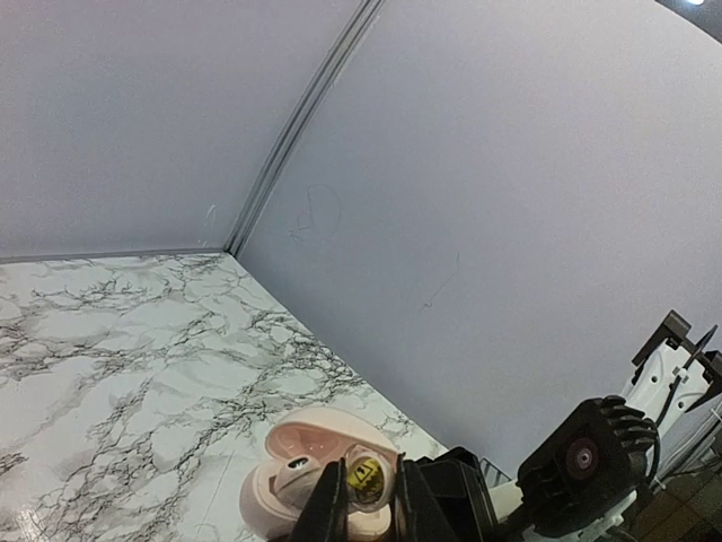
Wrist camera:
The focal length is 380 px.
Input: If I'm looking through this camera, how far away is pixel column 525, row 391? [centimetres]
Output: 62.4 centimetres from the camera.
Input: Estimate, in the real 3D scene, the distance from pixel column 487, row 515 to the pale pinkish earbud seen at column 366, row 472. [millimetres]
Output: I'd say 90 millimetres.
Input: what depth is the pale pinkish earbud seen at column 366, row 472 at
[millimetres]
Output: That's 94 millimetres.
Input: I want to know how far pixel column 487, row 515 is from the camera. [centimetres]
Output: 14.2 centimetres, roughly.
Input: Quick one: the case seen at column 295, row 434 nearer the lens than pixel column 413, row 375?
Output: Yes
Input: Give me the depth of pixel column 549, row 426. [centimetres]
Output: Estimated at 60.5 centimetres.
